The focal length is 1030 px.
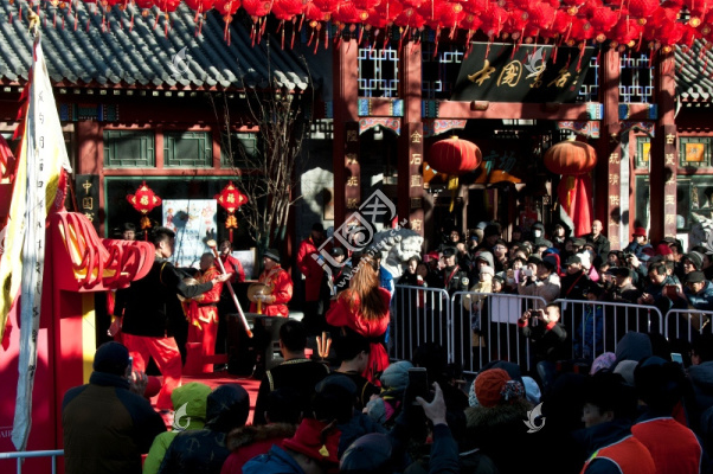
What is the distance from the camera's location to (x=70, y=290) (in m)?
6.75

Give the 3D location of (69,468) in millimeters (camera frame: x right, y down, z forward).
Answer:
(-1418, 1143, 5092)

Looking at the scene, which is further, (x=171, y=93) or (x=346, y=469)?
(x=171, y=93)

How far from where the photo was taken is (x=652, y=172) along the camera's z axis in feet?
59.0

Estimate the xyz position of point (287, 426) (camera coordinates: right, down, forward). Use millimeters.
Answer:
(-307, 836, 4562)

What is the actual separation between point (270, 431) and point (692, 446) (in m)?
1.81

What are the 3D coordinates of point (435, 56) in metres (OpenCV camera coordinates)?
(1.23, -2.83, 16.13)

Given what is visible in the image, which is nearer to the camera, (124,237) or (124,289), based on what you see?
(124,289)

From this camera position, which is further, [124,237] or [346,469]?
[124,237]

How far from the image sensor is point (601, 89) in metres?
17.2

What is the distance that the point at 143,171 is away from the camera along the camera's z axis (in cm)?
1559

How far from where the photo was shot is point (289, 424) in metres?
4.62

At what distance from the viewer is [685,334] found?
29.4ft

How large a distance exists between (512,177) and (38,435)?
12.4 meters

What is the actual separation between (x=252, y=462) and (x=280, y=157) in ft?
39.6

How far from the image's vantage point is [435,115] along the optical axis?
634 inches

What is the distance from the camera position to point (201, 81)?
15148 millimetres

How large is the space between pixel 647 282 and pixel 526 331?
1.34 metres

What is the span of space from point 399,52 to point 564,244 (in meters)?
4.02

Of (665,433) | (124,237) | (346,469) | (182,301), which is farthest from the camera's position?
(124,237)

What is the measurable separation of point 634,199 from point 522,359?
30.0ft

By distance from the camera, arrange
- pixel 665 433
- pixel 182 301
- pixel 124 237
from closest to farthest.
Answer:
pixel 665 433 → pixel 182 301 → pixel 124 237

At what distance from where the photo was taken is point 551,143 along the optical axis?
18.3 m
